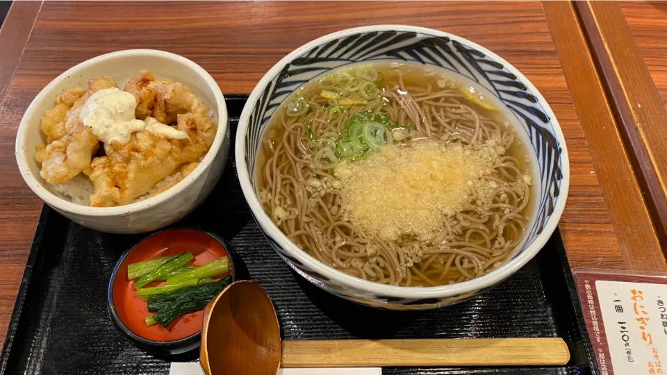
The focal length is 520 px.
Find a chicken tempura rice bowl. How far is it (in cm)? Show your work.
Location: (120, 152)
Edge pixels: (18, 164), (226, 117)
Span in the image = sqrt((226 - 18)^2 + (164 - 117)^2) = 213 px
Real span ≈ 13.5 cm
Depth = focal length * real span / span in the image = 520 * 13.5 / 213 = 33.0 cm
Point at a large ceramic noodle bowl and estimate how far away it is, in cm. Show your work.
Location: (402, 167)
Edge pixels: (238, 136), (566, 197)
Span in the image = sqrt((566 - 238)^2 + (197 - 136)^2) = 334 px
Real span ≈ 21.6 cm
Depth = focal length * real span / span in the image = 520 * 21.6 / 334 = 33.6 cm
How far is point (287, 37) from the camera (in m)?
0.461
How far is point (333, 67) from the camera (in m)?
0.371
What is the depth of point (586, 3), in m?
0.456
